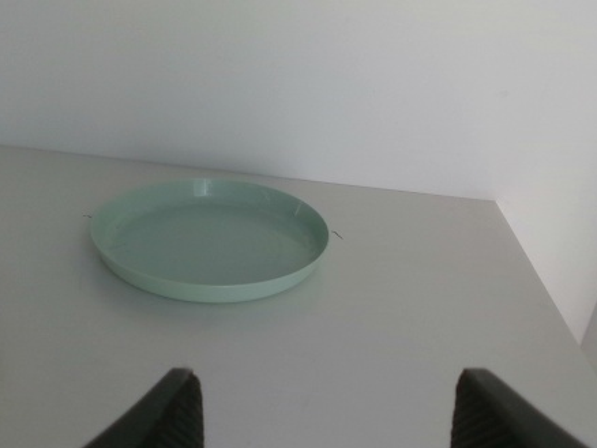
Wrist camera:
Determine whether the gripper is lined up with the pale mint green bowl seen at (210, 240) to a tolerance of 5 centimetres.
Nope.
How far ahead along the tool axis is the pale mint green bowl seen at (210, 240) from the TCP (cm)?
37 centimetres.
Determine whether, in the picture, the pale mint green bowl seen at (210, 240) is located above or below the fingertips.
Above.
